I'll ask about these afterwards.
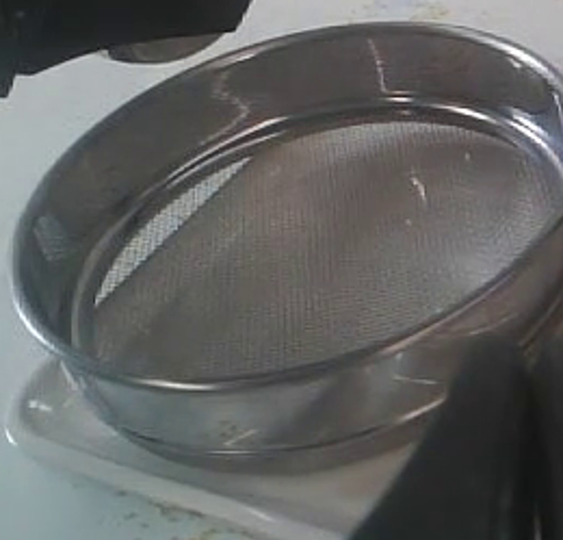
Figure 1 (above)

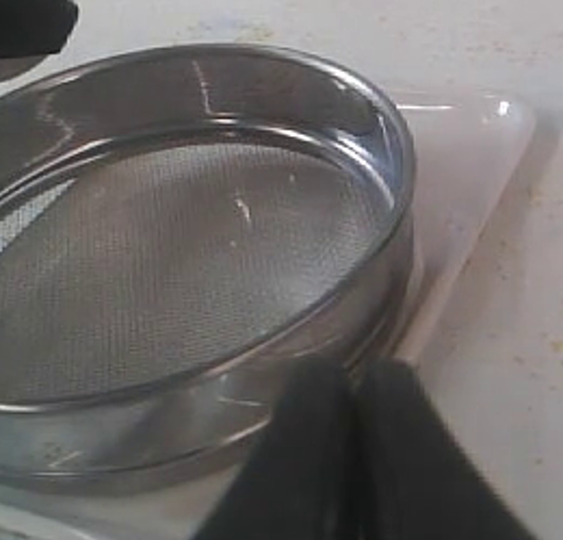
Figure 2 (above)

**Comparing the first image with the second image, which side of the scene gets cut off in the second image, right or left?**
left

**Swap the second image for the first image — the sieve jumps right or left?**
right

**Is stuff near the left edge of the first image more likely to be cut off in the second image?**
yes

